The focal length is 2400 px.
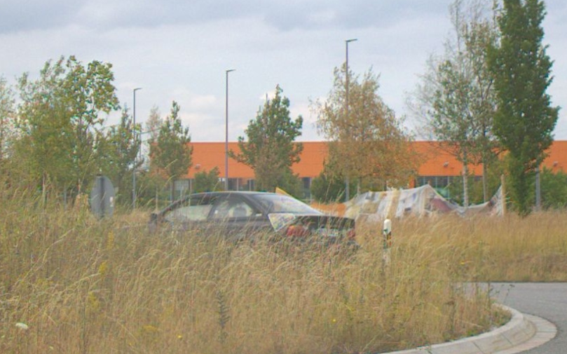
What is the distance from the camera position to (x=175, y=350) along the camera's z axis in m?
14.8

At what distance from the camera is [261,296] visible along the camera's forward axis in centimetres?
1797

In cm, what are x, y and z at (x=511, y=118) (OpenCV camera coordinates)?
(624, -158, 6599)

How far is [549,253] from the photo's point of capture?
136ft

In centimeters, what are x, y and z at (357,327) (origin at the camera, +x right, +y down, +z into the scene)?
(51, 103, 1662)

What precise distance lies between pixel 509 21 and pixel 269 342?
51587 millimetres

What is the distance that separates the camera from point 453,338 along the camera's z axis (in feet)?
57.1

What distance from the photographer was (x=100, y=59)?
249 ft

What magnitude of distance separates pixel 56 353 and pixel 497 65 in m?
53.4

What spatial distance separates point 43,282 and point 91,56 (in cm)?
5886

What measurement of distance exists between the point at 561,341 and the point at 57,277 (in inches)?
167

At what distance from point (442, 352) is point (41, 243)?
14.1 feet

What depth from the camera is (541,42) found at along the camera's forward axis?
59918 mm

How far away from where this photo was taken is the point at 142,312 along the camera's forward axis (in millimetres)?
15252

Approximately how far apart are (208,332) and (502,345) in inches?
117

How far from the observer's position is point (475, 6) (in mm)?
78023

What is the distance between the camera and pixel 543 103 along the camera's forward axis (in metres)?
59.5

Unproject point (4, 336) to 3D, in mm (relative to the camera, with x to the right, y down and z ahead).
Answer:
(-1592, 907, 13667)
